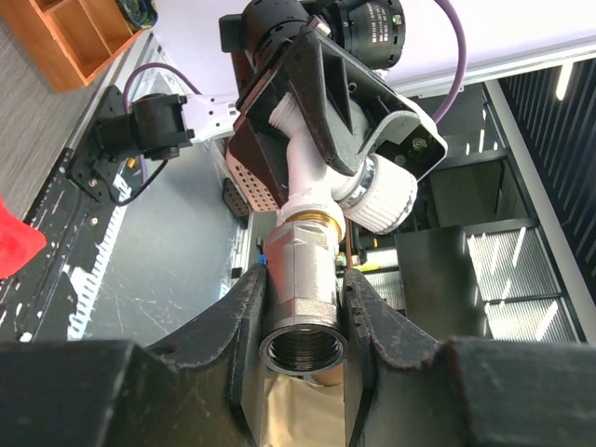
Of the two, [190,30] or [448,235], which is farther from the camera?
[448,235]

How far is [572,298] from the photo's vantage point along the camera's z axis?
11.735 feet

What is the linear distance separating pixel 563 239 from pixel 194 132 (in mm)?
4273

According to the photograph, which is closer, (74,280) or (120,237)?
(74,280)

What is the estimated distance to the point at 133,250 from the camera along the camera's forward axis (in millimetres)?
649

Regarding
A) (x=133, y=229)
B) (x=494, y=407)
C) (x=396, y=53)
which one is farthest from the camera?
(x=133, y=229)

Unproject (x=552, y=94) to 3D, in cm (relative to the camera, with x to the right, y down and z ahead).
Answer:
(252.7, -128.0, 389.8)

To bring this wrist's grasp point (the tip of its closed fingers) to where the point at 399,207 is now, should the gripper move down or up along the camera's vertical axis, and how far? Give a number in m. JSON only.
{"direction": "up", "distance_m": 0.027}

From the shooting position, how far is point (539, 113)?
4.116 meters

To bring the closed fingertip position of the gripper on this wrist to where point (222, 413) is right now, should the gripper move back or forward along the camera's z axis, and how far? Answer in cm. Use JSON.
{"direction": "back", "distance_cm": 8.2}

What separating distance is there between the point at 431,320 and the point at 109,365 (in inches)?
159.72

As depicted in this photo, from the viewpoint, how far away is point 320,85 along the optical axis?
0.185 m

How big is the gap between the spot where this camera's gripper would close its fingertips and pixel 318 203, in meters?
0.028

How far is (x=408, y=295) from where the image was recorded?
394.6 centimetres

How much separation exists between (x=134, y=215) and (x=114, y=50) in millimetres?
258

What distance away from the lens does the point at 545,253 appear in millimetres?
3894

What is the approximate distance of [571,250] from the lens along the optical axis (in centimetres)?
379.2

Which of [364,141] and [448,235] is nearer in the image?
[364,141]

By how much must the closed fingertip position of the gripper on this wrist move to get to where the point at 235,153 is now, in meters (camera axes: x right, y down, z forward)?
(-0.036, -0.058, 0.077)

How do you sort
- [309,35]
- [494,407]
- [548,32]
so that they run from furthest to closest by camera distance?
[548,32], [309,35], [494,407]

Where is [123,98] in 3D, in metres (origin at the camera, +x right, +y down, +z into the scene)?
(-0.289, -0.207, 0.671)

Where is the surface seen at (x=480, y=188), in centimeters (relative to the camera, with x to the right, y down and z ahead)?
(200.1, -38.4, 435.6)

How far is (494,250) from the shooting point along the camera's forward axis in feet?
13.318

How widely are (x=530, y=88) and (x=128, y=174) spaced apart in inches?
184.45

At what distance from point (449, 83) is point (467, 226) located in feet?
11.910

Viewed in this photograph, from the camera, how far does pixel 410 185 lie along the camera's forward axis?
0.205 meters

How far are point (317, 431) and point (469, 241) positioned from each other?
3649mm
